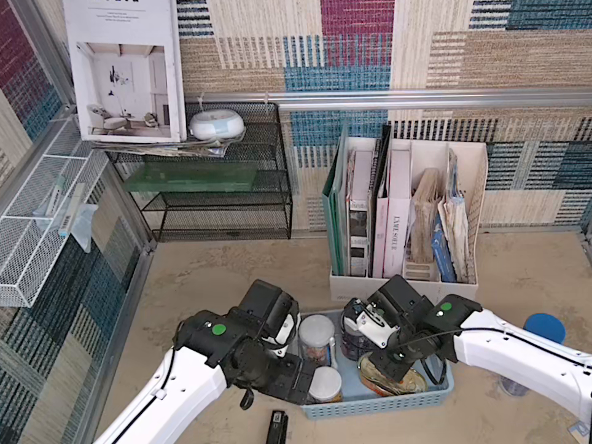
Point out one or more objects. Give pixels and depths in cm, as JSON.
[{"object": "white round device", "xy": [212, 124], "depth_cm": 87.1}, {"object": "black wire shelf", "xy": [228, 177], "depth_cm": 104.8}, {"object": "green folder", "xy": [334, 194], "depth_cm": 86.6}, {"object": "Inedia white magazine", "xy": [123, 24], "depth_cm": 77.4}, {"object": "green tray on shelf", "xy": [211, 177], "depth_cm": 104.1}, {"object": "pink book", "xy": [392, 260], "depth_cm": 105.4}]
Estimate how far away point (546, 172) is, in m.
1.14
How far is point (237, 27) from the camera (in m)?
0.86
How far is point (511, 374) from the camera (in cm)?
55.6
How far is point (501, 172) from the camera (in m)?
1.14
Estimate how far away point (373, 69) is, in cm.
92.9
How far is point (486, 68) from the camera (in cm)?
93.1
